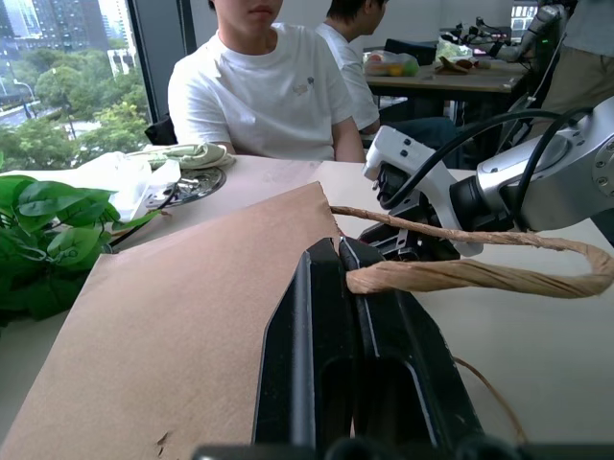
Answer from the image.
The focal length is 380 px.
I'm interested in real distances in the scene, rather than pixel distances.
Point (598,232) and point (319,229) sit about 0.439 m from each other.
From the viewpoint of this photo, point (148,57) is 0.909 m away.
The seated person @ (260,85) appears at a camera distance of 0.859 m.
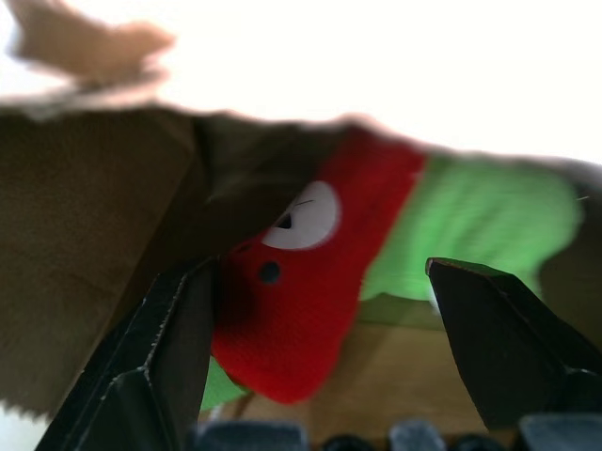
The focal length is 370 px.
Point (133,313) and the red toy @ (302,282) sit about 0.046 m from each other.
From the viewpoint of this photo, the red toy @ (302,282) is 0.101 m away.
Point (499,374) appears at a camera distance of 0.074 m.
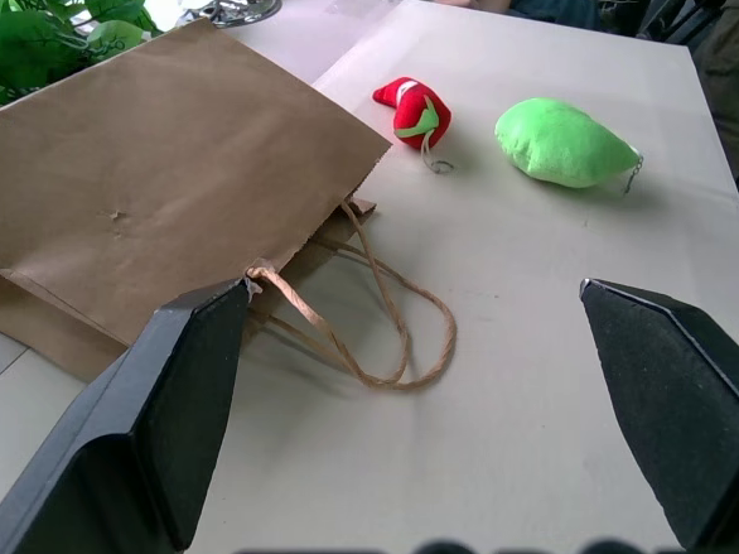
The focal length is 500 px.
The green toy @ (561,141) and the bag @ (151,206) sit about 0.273 m from each other.
From the viewpoint of this photo, the green toy @ (561,141) is 0.351 m away.
The red toy @ (414,109) appears at a camera distance of 0.385 m.
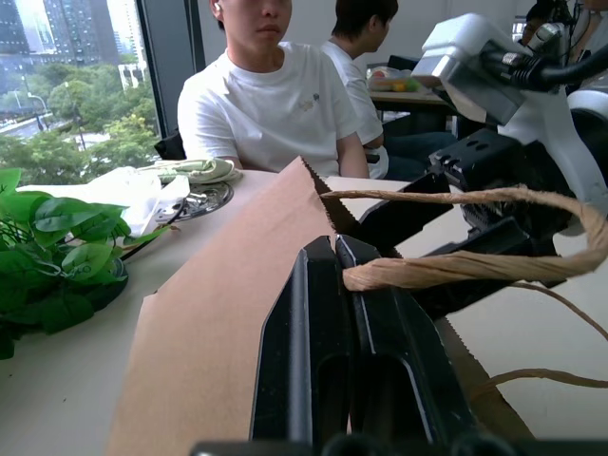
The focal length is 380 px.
Point (179,369) and point (331,161) sit about 0.793 m from each other.
From the viewpoint of this photo, point (226,98) is 0.880 m away.
Point (187,398) appears at a camera distance of 0.152 m.
